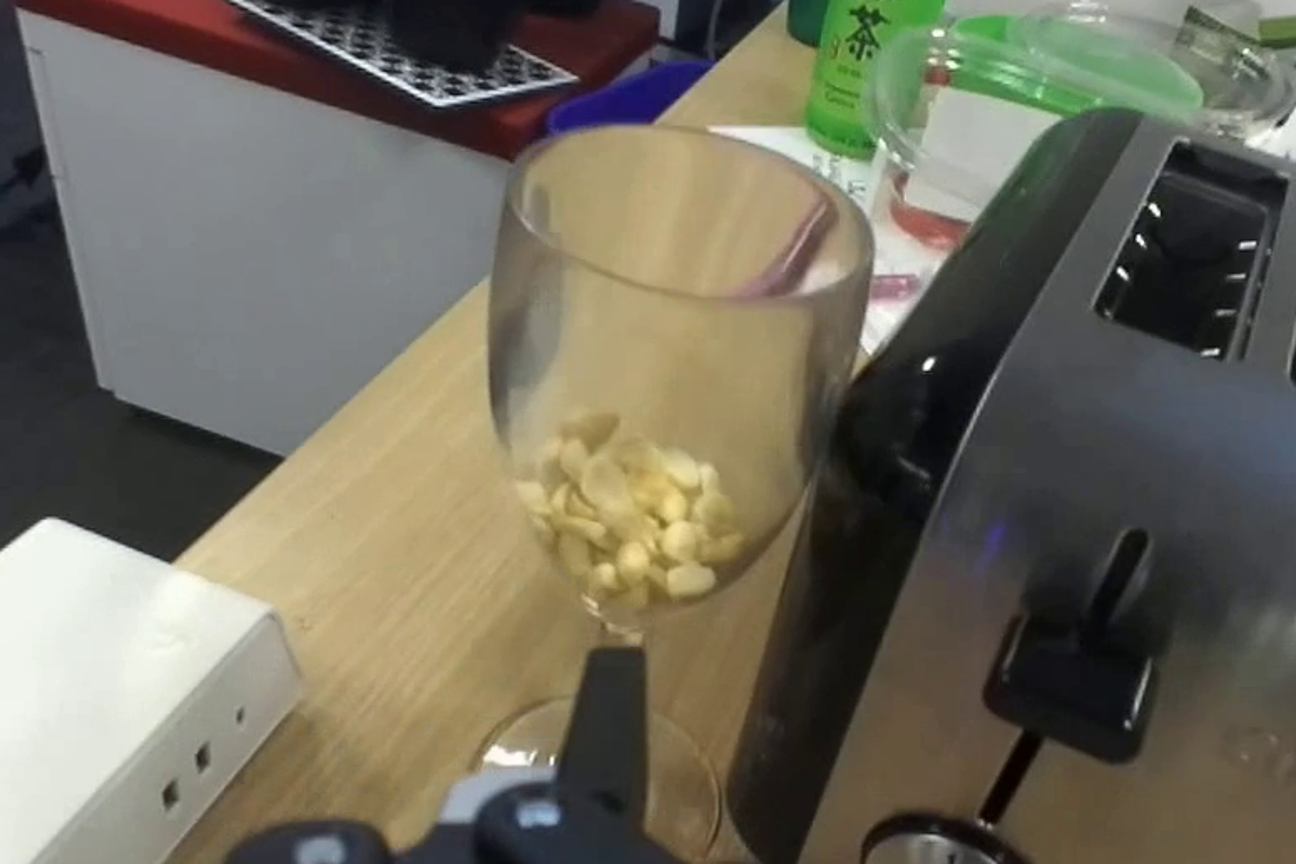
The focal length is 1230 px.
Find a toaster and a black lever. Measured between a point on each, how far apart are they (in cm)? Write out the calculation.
Toaster: pixel (1268, 428), depth ≈ 27.0 cm
Black lever: pixel (1067, 687), depth ≈ 25.2 cm
Difference in the image plane ≈ 7.4 cm
Depth difference = 27.0 - 25.2 = 1.8 cm
Total distance = √(difference in the image plane² + depth difference²) = √(7.4² + 1.8²) = 7.6 cm
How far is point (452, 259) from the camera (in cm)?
144.4
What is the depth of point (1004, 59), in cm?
75.0
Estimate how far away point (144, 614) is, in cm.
33.4
